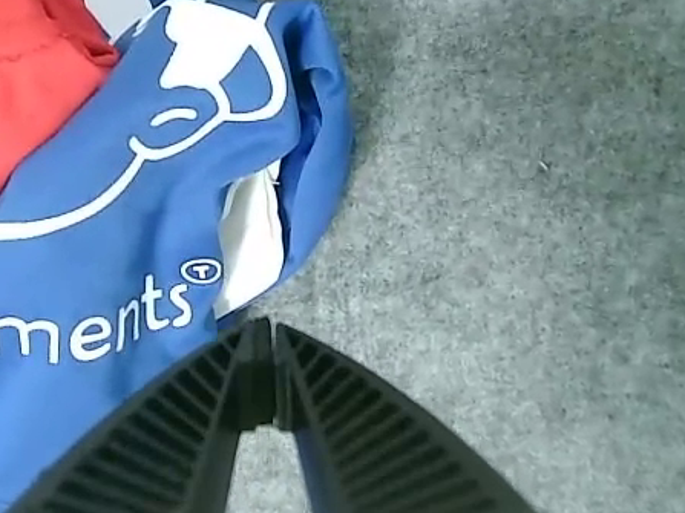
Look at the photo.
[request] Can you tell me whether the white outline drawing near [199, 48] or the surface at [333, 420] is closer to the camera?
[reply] Between the white outline drawing near [199, 48] and the surface at [333, 420], the lens is nearest to the surface at [333, 420].
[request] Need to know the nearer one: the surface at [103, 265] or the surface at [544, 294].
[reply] Between the surface at [544, 294] and the surface at [103, 265], the nearer to the camera turns out to be the surface at [103, 265].
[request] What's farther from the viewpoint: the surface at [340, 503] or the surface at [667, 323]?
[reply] Measured from the camera, the farther of the surface at [340, 503] and the surface at [667, 323] is the surface at [667, 323].
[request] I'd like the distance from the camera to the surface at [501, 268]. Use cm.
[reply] Measured from the camera, the surface at [501, 268] is 24.7cm away.
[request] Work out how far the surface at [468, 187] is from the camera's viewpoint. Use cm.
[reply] The range from the camera to the surface at [468, 187] is 24.5cm.
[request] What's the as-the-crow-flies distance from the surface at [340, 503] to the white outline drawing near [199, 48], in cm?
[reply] The distance separating the surface at [340, 503] and the white outline drawing near [199, 48] is roughly 12.7cm.
